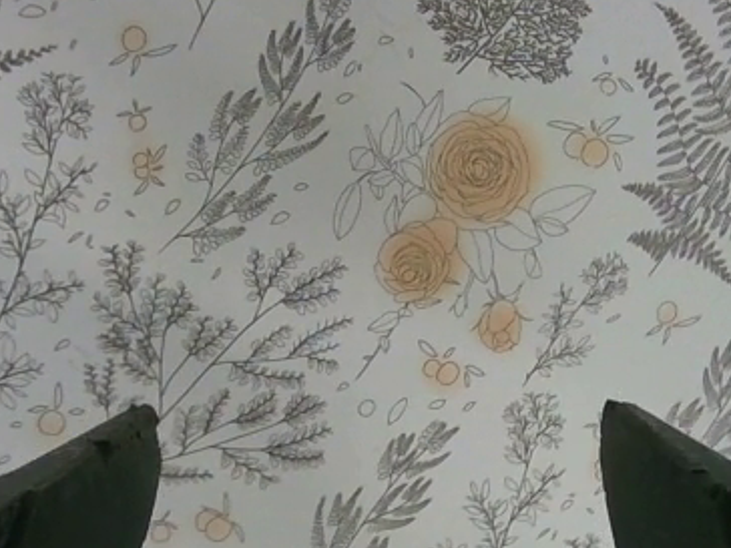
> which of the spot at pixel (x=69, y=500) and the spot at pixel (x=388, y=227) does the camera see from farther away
The spot at pixel (x=388, y=227).
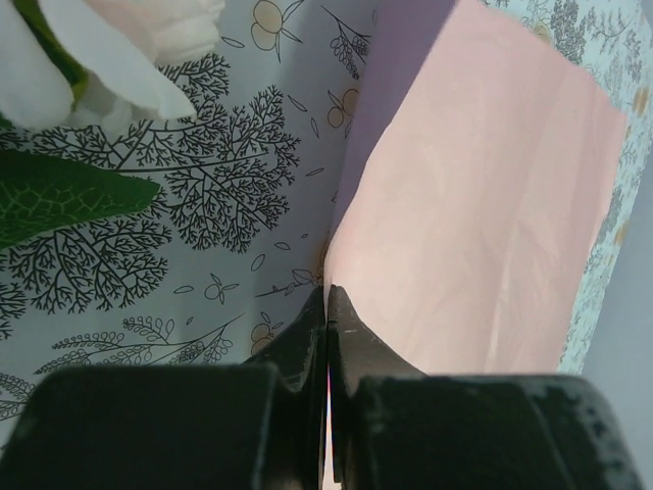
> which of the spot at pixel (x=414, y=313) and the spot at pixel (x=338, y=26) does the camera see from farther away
The spot at pixel (x=414, y=313).
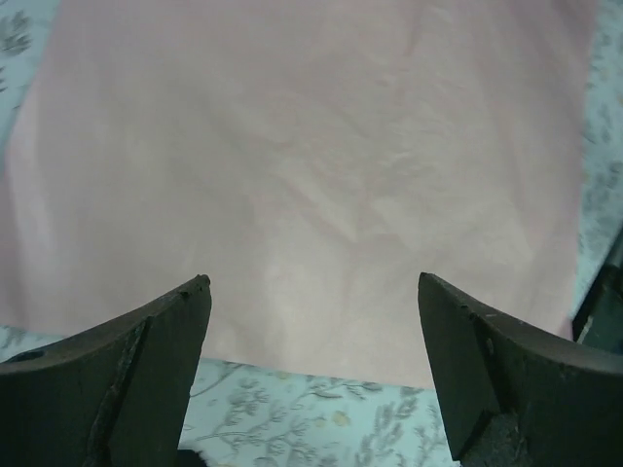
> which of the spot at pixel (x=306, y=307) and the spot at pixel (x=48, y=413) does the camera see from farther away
The spot at pixel (x=306, y=307).
